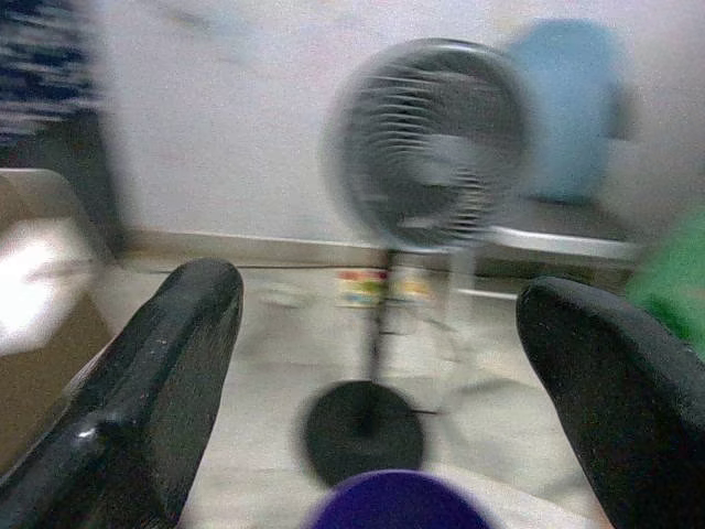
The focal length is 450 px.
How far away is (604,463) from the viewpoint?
73 millimetres

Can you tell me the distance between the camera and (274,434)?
941mm

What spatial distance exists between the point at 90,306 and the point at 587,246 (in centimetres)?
98.2

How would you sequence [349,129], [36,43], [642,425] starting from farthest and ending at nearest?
[36,43] > [349,129] > [642,425]

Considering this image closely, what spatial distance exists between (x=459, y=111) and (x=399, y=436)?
0.683 meters

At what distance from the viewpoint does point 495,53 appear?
0.499 meters

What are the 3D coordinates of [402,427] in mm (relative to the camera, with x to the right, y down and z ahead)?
(102, 343, 961)

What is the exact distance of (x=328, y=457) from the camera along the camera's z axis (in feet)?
2.927

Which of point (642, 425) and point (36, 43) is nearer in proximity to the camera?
point (642, 425)

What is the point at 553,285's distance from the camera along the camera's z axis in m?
0.092

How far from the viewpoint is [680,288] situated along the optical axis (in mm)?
882

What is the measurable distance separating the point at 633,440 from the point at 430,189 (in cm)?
50.1

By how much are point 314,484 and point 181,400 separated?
2.927 feet

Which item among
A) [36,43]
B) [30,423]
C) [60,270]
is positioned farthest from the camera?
[36,43]

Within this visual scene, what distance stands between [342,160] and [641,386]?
47.8cm

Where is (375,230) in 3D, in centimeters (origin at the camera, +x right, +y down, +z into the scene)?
(2.5, -4.5, 55.8)

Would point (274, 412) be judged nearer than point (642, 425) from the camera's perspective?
No

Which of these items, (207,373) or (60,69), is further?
(60,69)

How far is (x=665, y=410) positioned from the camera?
0.060 metres

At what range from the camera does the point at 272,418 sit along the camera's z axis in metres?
0.972

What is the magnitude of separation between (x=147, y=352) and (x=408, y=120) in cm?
49.6

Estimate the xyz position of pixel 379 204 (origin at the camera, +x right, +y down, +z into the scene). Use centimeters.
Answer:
(3.0, -7.8, 55.6)

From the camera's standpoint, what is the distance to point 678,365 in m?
0.063
